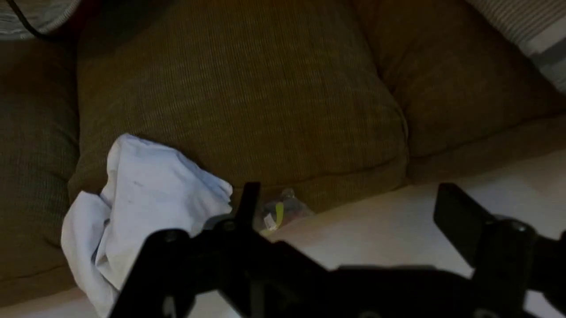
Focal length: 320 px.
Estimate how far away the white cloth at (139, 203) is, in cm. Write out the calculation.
Actual span ~ 21.7 cm
Opposite edges: (69, 263), (190, 161)
Span in pixels = sqrt((190 - 69)**2 + (263 - 161)**2) = 158 px
Distance = focal length * actual span / span in pixels = 320 * 21.7 / 158 = 43.9 cm
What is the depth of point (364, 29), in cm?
57.9
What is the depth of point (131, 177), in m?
0.411
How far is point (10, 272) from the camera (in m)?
0.509
